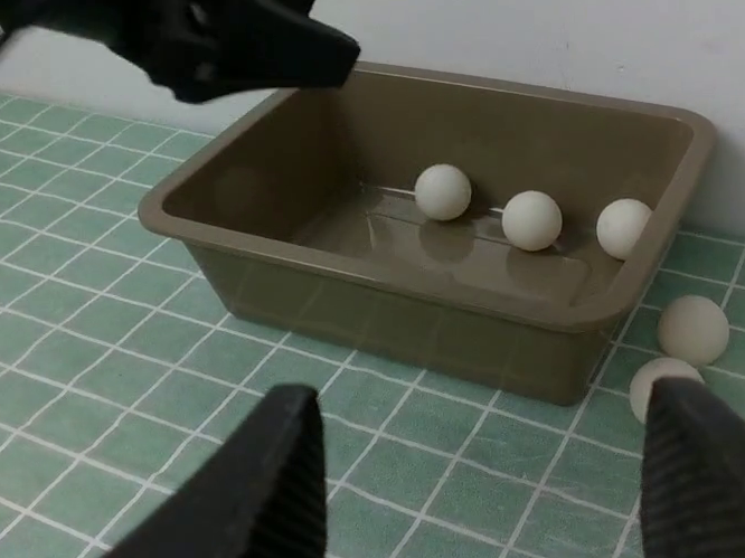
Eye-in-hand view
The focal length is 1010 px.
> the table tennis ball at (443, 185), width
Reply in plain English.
The width of the table tennis ball at (443, 185) is 4 centimeters.
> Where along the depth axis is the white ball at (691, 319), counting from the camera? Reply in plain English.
Seen from the camera, the white ball at (691, 319) lies at a depth of 57 centimeters.
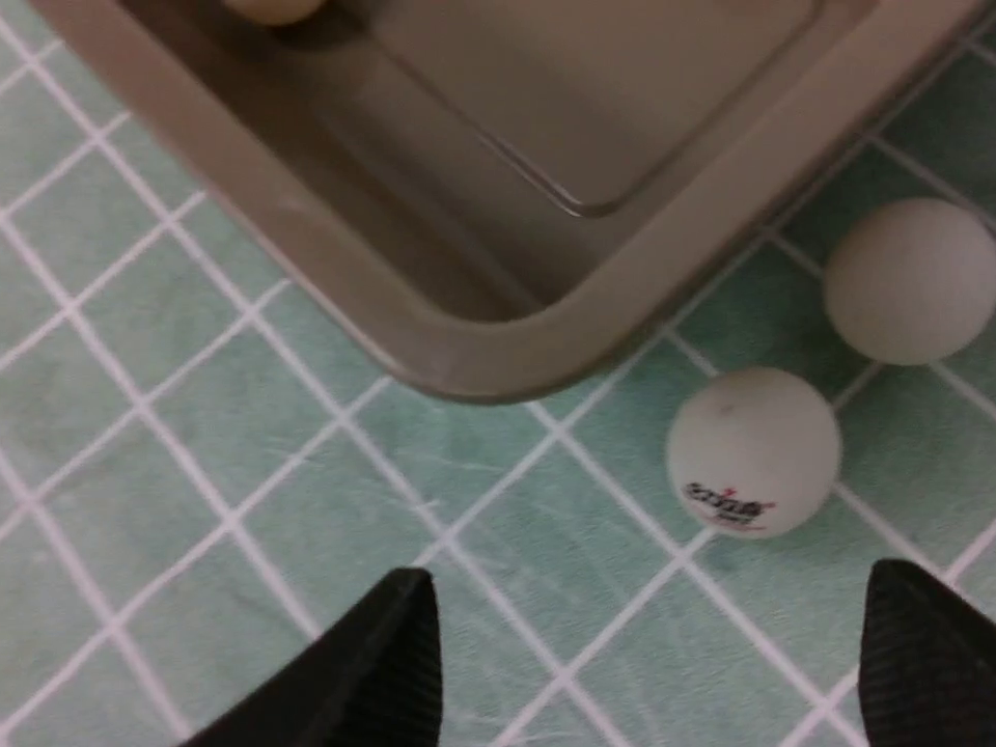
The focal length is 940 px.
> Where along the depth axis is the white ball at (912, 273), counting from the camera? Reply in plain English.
Seen from the camera, the white ball at (912, 273) lies at a depth of 19 centimeters.
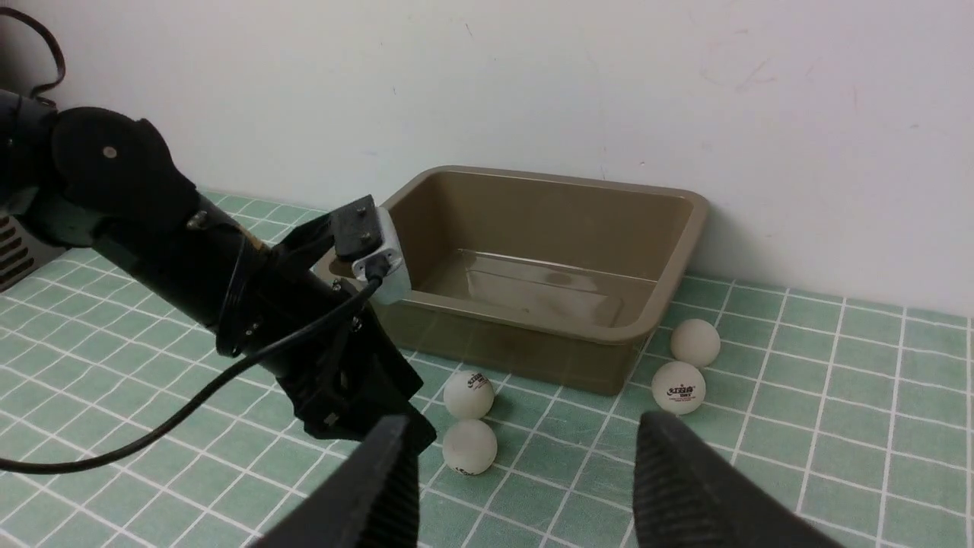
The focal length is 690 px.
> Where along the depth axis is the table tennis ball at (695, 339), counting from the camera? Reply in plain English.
Seen from the camera, the table tennis ball at (695, 339) lies at a depth of 56 centimeters.
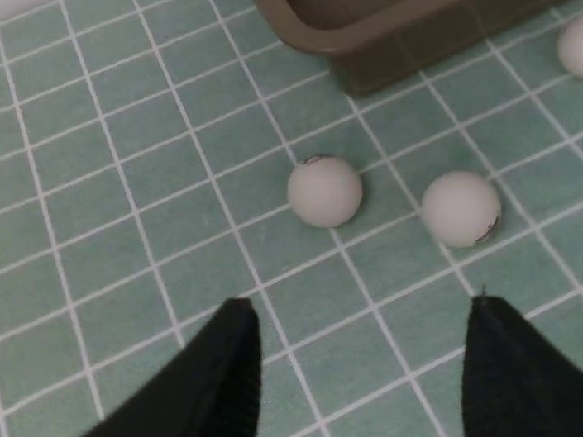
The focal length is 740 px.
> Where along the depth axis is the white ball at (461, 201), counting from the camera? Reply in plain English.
Seen from the camera, the white ball at (461, 201) lies at a depth of 39 centimeters.
